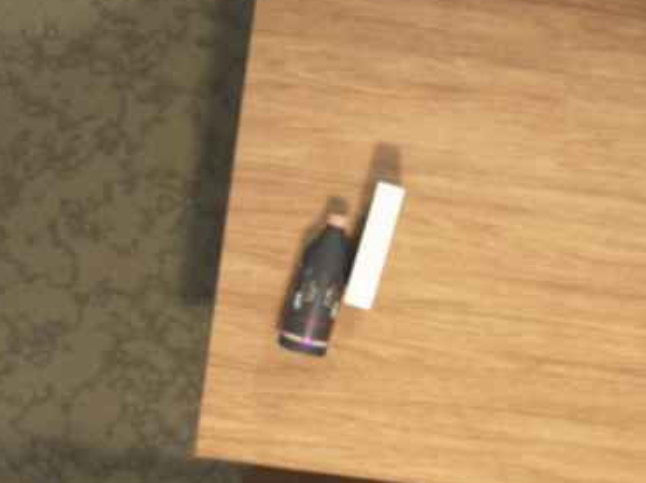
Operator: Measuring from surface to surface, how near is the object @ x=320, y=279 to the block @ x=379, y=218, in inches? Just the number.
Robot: 0.3
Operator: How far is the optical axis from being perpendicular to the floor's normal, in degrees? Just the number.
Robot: 85
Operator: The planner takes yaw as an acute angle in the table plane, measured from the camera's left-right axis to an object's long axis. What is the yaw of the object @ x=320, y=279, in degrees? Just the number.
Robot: 74
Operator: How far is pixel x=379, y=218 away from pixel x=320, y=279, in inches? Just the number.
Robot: 4.3
